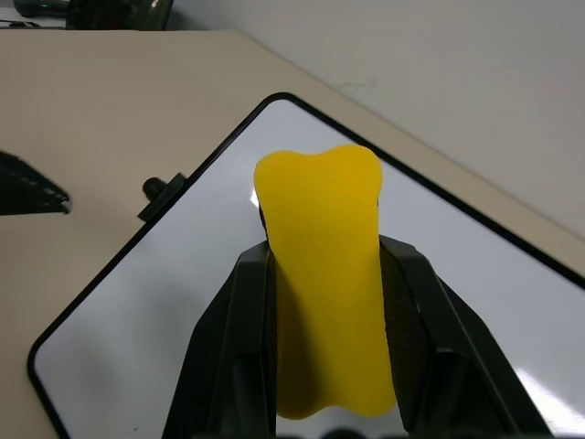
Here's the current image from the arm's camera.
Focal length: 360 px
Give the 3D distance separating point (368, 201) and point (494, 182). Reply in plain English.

A string stretched from point (368, 201) to point (494, 182) would measure 42.1 centimeters.

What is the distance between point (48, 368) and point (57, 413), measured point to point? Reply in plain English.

A straight line from point (48, 368) to point (57, 413) would be 2.2 centimeters long.

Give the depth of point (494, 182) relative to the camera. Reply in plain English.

Seen from the camera, point (494, 182) lies at a depth of 44.3 centimeters.

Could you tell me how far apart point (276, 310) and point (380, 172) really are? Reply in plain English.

The direct distance between point (276, 310) and point (380, 172) works out to 4.6 centimeters.

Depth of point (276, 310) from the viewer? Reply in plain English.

In this image, the depth of point (276, 310) is roughly 8.9 centimeters.

